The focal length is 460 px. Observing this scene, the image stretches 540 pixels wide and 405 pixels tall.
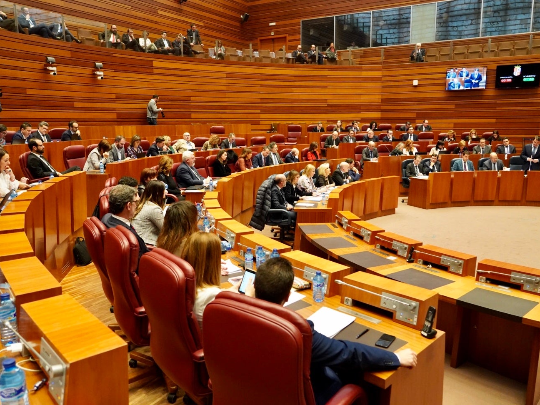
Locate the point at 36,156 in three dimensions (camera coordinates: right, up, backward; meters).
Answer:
(-2.80, 0.55, -5.43)

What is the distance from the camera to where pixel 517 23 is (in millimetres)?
13635

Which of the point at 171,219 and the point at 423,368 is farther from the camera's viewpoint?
the point at 171,219

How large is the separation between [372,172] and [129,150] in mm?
4877

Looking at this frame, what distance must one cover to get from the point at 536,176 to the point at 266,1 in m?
11.7

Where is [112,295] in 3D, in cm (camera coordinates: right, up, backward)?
(-94, -56, -272)

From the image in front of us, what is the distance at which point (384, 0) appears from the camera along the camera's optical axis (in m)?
15.1

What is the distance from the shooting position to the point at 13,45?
27.7 ft

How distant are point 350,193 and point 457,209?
284 cm

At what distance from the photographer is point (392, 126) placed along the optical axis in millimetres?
14371

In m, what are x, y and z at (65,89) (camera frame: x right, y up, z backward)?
(-4.27, 2.36, -9.45)

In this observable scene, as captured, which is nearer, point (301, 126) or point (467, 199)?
point (467, 199)

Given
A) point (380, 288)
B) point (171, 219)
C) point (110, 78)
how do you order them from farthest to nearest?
1. point (110, 78)
2. point (171, 219)
3. point (380, 288)

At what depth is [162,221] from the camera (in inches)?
134

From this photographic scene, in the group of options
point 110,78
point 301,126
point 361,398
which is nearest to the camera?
point 361,398

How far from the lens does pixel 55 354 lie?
1249mm

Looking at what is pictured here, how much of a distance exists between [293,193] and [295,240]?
128 centimetres

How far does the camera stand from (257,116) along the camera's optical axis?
13481mm

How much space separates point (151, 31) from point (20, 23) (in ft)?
16.8

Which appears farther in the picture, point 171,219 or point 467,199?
point 467,199

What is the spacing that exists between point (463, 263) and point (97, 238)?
7.80 ft

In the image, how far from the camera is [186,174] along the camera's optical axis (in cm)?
620

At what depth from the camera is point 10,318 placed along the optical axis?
1.69 meters
